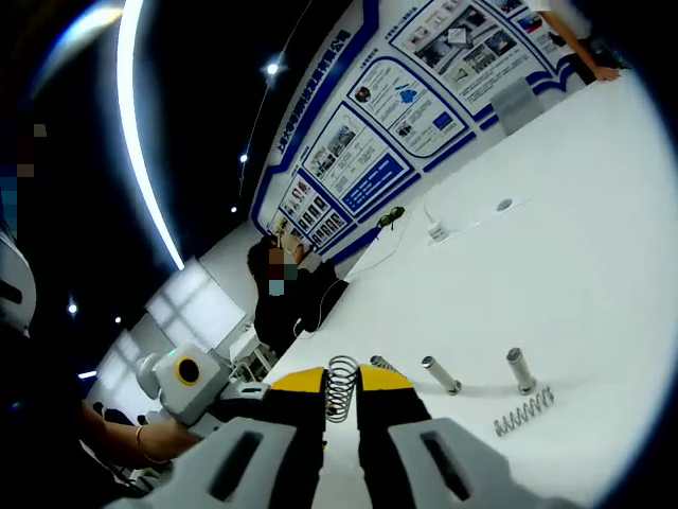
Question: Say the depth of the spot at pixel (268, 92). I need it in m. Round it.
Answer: 2.1m

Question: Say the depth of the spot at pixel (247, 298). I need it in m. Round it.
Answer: 4.4m

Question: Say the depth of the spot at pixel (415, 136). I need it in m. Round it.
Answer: 1.8m

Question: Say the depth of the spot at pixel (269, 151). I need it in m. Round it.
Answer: 3.0m

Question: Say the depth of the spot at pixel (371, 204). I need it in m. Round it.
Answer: 2.8m

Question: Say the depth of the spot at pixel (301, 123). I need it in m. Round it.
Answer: 2.4m

